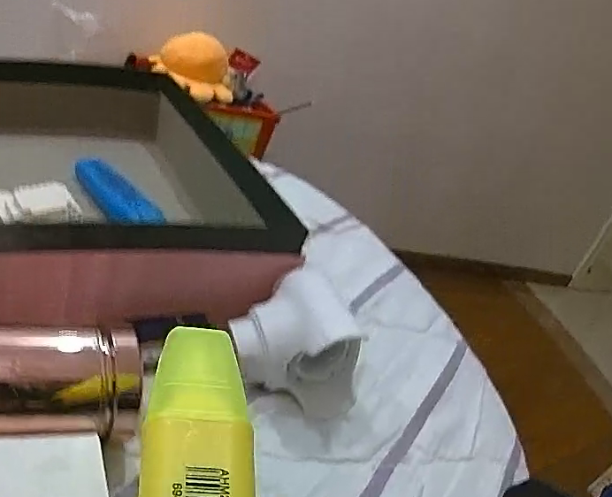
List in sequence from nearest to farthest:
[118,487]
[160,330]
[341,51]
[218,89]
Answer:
[118,487] < [160,330] < [218,89] < [341,51]

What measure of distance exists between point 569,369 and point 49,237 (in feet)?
7.735

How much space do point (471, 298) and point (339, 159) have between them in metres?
0.929

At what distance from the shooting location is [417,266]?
2.181 meters

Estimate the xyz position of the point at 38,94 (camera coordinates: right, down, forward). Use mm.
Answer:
(-189, -125, 362)

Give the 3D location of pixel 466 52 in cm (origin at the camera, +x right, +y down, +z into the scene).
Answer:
(53.5, -65.1, 165.0)

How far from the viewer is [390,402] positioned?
26.7 cm

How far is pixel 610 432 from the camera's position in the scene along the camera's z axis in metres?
1.896

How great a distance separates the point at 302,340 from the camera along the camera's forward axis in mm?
221

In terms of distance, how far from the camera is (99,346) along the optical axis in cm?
16.9

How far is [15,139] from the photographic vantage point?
13.89 inches

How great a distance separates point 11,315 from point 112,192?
0.124 m

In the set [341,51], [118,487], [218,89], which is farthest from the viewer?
[341,51]

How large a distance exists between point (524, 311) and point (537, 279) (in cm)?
43.4

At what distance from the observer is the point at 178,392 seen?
122mm

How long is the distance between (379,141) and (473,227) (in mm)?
720

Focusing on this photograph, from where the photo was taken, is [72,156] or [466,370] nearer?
[466,370]

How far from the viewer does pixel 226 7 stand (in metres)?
1.218

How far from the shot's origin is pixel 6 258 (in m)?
0.182

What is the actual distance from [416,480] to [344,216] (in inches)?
9.58

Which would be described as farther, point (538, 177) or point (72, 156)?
point (538, 177)

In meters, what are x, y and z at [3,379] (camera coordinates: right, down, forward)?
(-0.094, 0.038, 0.147)

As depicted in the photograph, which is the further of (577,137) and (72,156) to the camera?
(577,137)
